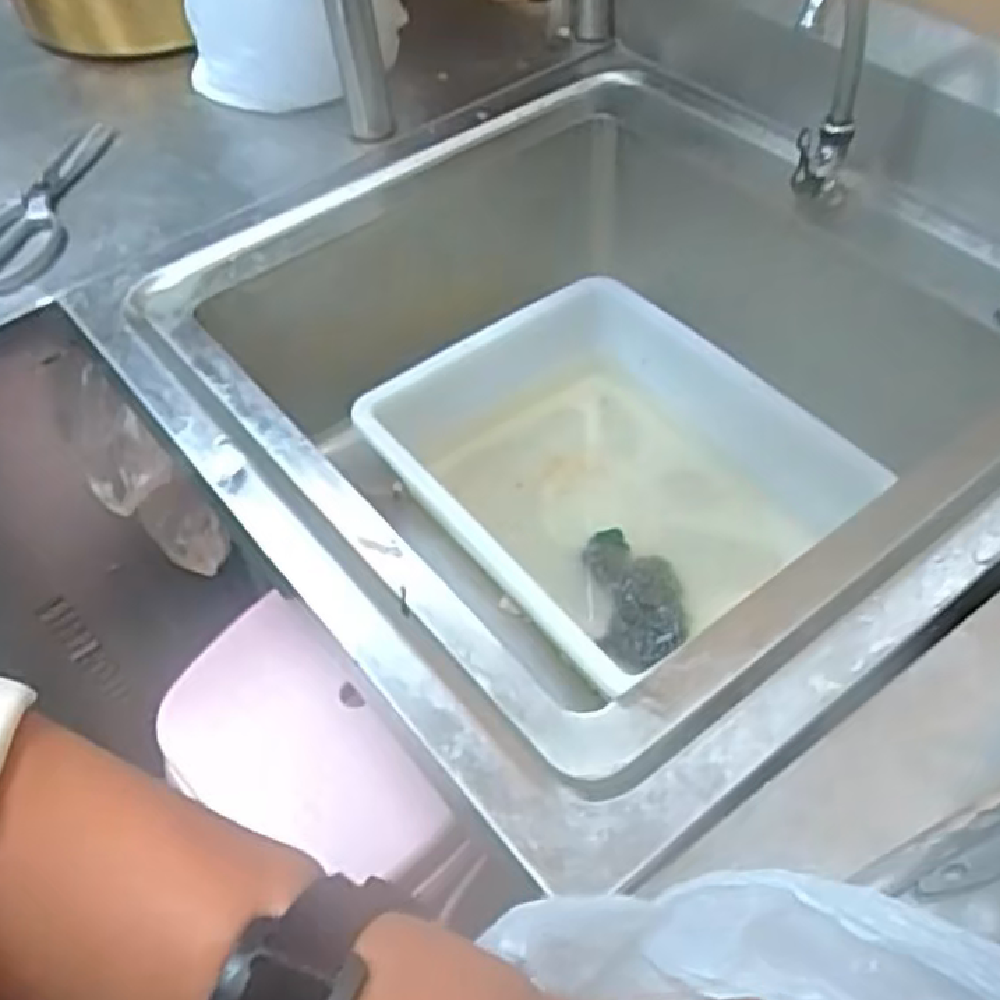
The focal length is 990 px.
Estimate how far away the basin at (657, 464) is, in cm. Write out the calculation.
Opposite edges: (492, 323), (729, 612)
Real span ≈ 30.8 cm
Span in the image = sqrt((729 - 492)^2 + (612 - 323)^2) = 374 px
Depth = focal length * real span / span in the image = 990 * 30.8 / 374 = 81.5 cm
